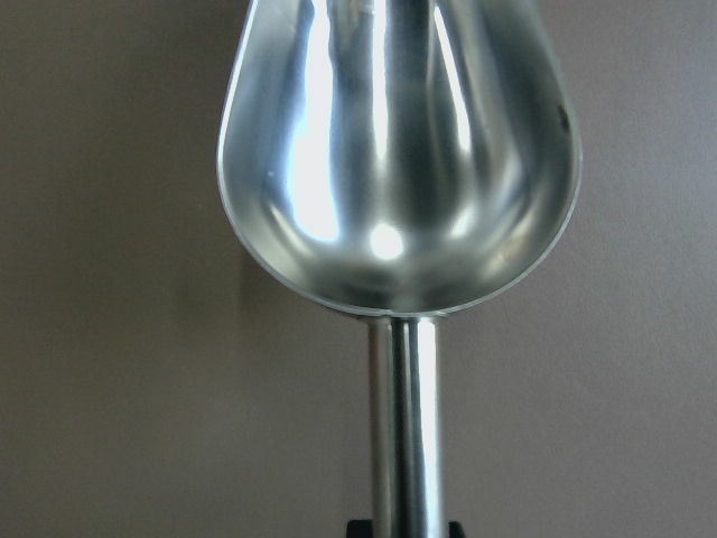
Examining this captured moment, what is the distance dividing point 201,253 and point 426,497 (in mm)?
139

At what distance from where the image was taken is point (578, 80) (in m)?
0.212

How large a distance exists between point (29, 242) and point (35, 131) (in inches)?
1.73

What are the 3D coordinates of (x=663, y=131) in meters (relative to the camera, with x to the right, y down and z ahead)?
(0.126, -0.056, 0.214)

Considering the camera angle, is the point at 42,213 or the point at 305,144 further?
the point at 42,213

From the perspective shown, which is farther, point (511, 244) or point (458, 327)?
point (458, 327)

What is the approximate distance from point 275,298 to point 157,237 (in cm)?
5.3

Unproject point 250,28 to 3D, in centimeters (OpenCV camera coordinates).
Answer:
(-3.5, -7.5, 16.3)

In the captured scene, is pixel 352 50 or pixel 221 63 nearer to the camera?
pixel 352 50

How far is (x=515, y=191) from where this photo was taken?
0.551 ft

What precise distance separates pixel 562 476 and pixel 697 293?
9.5 cm

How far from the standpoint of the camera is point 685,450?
8.53 inches

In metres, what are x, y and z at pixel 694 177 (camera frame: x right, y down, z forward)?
(0.139, -0.037, 0.215)

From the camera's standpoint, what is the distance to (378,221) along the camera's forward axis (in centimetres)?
16.2

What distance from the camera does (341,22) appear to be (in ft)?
0.552

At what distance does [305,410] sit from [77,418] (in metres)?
0.091

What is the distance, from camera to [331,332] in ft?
0.689

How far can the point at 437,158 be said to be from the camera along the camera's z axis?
0.543 feet

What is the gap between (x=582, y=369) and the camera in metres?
0.214

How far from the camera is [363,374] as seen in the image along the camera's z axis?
8.30 inches

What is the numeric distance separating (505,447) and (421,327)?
4.94 inches
